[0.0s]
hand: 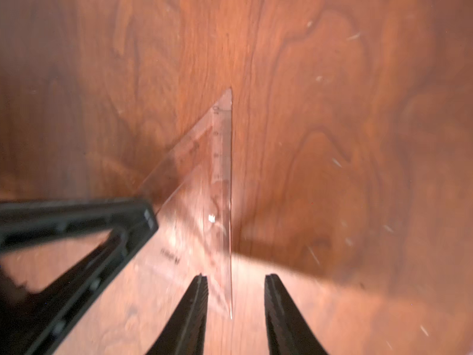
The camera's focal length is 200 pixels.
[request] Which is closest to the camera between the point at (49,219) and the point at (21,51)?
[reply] The closer one is the point at (49,219).
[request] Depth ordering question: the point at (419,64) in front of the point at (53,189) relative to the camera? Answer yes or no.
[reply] Yes.
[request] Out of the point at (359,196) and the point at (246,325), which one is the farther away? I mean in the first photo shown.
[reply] The point at (246,325) is the farther one.
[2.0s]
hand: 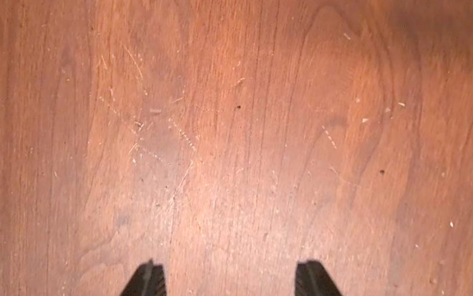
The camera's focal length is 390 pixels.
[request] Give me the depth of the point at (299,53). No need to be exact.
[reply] I'd say 0.18 meters.
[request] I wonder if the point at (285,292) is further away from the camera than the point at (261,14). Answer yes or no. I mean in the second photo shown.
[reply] Yes.
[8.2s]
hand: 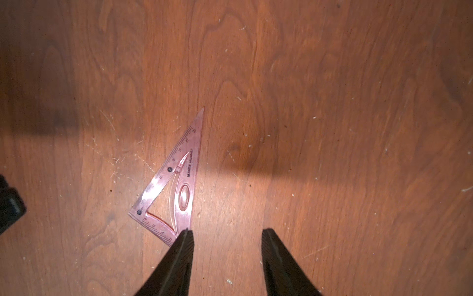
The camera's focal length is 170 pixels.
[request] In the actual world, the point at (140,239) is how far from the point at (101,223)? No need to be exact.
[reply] That's roughly 0.04 meters.
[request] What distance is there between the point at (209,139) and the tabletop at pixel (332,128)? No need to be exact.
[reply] Close to 0.10 meters.
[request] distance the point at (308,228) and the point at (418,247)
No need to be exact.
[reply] Roughly 0.10 meters in a straight line.
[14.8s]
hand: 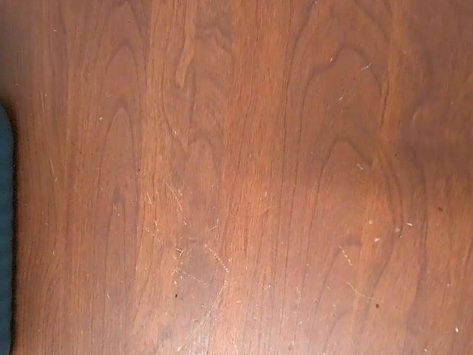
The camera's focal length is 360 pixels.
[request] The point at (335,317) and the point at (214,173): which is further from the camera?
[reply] The point at (214,173), it's more distant.
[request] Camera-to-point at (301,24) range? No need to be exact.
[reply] About 0.20 meters from the camera.
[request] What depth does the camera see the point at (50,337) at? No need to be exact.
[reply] Approximately 0.27 meters.
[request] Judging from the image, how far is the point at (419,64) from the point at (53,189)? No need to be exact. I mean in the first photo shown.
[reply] 0.20 meters or so.
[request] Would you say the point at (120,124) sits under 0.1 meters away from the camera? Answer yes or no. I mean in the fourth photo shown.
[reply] No.
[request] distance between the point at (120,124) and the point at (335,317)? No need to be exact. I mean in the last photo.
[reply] I'd say 0.18 meters.
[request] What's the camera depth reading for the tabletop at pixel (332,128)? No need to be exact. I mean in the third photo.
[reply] 0.13 meters from the camera.
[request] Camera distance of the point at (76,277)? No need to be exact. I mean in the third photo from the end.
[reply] It's roughly 0.26 meters from the lens.
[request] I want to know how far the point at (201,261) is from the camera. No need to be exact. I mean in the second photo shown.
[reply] Roughly 0.23 meters from the viewpoint.
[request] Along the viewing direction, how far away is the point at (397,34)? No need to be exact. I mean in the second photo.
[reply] Roughly 0.17 meters.
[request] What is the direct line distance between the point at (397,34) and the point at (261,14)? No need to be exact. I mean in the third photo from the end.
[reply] The distance is about 0.06 meters.
